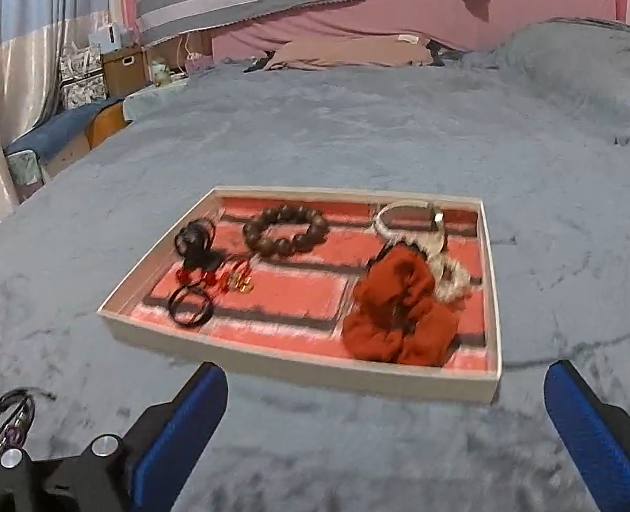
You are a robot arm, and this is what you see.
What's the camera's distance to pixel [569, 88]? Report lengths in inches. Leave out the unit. 30.6
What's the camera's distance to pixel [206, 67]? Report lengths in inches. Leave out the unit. 64.5
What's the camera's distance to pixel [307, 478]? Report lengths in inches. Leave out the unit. 8.2
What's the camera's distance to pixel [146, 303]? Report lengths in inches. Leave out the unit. 14.3
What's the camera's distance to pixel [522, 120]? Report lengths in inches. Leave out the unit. 28.2
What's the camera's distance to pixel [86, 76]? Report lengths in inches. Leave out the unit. 63.6
